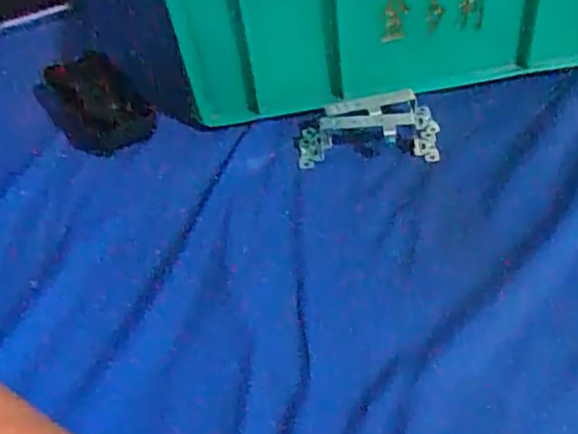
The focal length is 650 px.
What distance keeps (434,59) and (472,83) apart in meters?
0.041

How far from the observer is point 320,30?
1.706ft

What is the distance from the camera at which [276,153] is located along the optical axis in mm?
523

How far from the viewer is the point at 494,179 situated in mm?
482

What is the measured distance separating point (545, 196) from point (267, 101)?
246 mm

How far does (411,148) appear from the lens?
19.74 inches

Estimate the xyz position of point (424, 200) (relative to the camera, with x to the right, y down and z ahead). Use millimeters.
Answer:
(104, -12, 483)

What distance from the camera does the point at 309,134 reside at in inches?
20.60

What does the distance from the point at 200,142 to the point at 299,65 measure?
0.331 feet

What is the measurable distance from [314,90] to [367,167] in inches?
4.11

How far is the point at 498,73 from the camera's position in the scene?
1.810ft

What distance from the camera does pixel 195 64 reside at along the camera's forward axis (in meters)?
0.518

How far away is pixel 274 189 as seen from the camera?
1.688 feet

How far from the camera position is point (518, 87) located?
54.7 cm

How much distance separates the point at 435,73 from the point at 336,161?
0.125 m

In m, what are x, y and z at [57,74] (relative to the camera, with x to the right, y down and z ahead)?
(-0.183, -0.112, 0.593)

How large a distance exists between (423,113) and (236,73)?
148 mm

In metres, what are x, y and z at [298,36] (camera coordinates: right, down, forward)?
(0.012, -0.134, 0.522)
